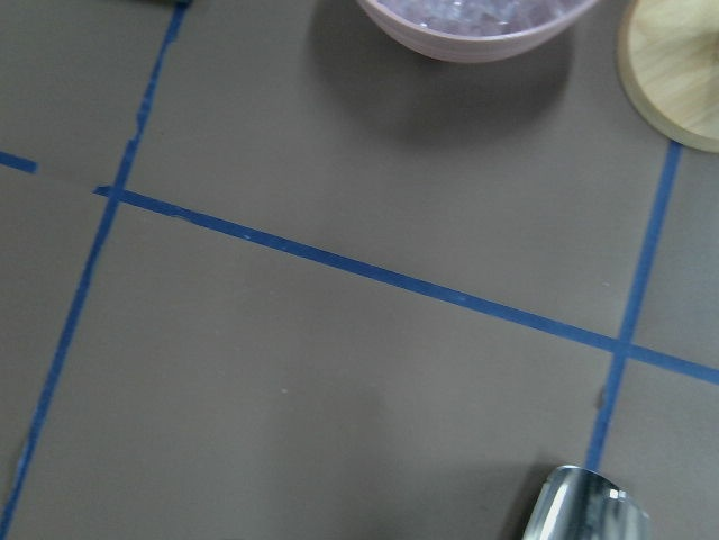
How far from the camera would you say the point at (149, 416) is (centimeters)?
The depth is 39.4 cm.
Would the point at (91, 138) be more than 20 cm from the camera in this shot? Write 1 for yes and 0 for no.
1
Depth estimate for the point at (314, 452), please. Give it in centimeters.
The point at (314, 452) sits about 38.3 cm away.
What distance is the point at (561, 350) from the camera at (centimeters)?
Approximately 37.7 cm.
